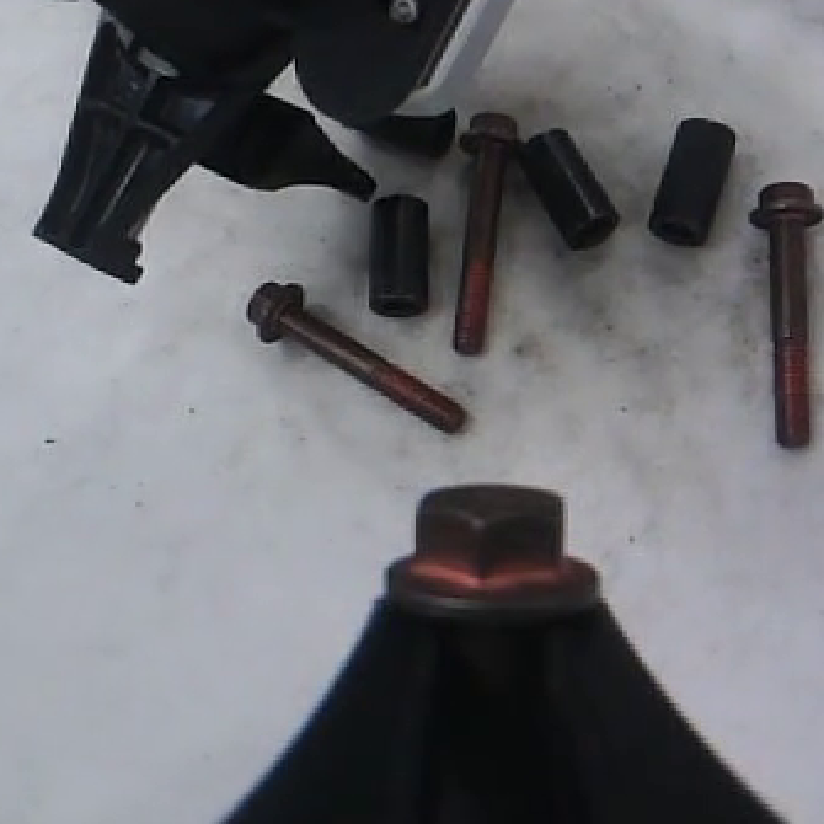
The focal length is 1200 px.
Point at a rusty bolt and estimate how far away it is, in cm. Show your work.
Pixel: (493, 131)
Opposite edges: (481, 353), (490, 115)
Size in the image = sqrt((490 - 481)^2 + (353 - 115)^2) = 238 px
Physical size: about 7.3 cm
Distance from the camera = focal length * physical size / size in the image = 1200 * 7.3 / 238 = 36.8 cm
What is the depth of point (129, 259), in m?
0.294
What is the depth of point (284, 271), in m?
0.382
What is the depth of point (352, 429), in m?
0.361
